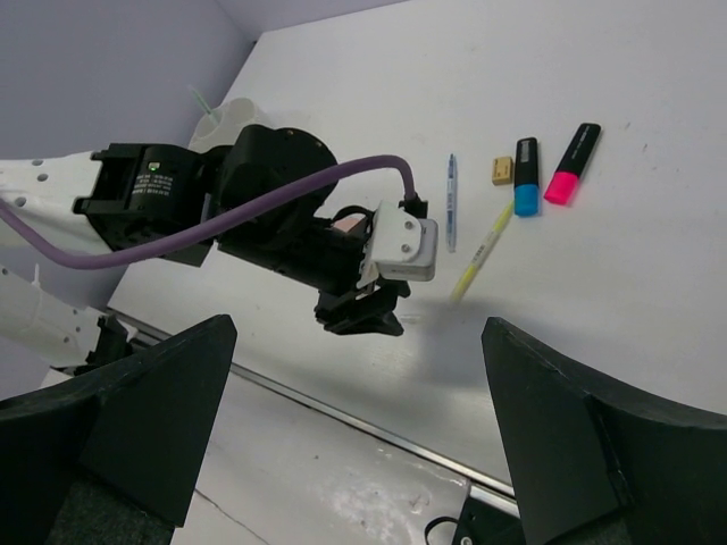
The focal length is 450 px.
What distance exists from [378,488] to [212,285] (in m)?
0.425

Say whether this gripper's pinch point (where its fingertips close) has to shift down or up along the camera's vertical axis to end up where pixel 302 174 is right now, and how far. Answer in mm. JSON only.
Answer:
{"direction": "up", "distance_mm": 81}

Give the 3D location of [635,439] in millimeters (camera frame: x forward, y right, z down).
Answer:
(62, 37, 24)

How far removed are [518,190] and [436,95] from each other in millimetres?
237

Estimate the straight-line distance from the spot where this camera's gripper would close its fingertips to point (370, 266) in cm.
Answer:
18.1

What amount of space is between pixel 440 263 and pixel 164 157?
1.069 ft

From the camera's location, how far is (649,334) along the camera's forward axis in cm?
39.4

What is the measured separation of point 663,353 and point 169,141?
0.955 meters

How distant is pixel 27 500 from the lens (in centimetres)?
6.4

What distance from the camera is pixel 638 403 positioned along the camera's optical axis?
3.03 inches

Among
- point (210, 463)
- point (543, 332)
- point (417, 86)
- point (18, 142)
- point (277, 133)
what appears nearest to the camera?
point (277, 133)

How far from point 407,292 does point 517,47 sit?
15.92 inches

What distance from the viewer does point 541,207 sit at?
499mm

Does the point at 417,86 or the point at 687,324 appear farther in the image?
the point at 417,86

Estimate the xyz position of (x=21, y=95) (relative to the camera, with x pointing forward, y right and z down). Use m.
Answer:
(0.733, -0.586, -0.288)

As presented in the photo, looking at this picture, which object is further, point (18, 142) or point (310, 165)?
point (18, 142)

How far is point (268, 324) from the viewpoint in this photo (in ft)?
2.040

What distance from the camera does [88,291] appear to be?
85.8cm

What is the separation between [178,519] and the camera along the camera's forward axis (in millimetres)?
110

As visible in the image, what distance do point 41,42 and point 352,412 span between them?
805mm

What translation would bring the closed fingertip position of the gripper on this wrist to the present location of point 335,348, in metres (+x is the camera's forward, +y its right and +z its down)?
(0.401, -0.041, 0.078)

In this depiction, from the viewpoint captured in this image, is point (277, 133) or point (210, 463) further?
point (210, 463)

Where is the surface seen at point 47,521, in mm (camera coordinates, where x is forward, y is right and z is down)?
(69, -51, 39)

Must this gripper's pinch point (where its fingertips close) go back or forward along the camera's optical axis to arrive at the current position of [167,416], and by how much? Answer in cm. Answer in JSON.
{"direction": "back", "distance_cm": 4.5}

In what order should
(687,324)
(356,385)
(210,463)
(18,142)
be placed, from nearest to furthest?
(687,324)
(356,385)
(210,463)
(18,142)

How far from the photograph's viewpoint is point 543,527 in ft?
0.316

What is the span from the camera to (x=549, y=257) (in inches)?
18.50
